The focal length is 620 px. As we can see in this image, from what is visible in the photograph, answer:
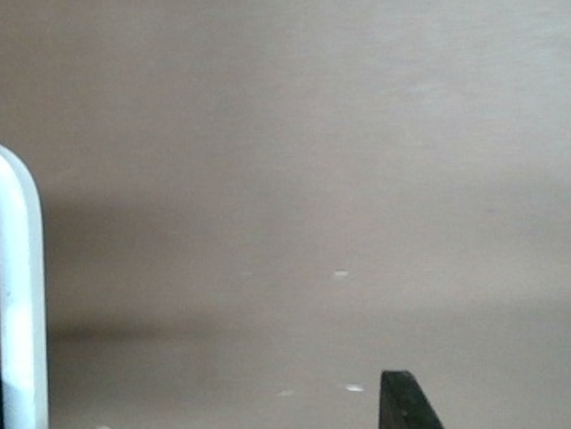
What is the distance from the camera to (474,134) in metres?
0.290

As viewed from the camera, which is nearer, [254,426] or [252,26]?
[252,26]

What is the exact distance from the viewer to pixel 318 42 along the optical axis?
0.916 feet

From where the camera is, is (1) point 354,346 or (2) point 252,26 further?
(1) point 354,346

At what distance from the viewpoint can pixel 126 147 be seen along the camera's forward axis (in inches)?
11.00

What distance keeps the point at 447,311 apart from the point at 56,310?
18.4 cm

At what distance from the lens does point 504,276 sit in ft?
0.983

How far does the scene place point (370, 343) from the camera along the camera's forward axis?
0.299 metres

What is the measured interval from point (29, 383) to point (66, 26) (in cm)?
18.6

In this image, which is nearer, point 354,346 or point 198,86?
point 198,86

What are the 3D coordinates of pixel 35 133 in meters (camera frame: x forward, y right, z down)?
(0.275, -0.115, -0.038)

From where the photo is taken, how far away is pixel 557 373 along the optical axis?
308 millimetres

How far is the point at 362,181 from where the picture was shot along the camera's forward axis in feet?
0.948

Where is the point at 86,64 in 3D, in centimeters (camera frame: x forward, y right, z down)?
(27.3, -9.1, -6.9)

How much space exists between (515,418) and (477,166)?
0.400ft

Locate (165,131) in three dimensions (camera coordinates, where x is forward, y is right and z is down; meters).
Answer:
(0.280, -0.056, -0.038)

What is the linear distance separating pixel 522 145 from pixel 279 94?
0.114 metres

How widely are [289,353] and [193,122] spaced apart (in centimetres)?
11.7

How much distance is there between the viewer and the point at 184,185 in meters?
0.283

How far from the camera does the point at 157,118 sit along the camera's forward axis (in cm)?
27.9

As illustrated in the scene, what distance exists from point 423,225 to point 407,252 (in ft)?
0.048
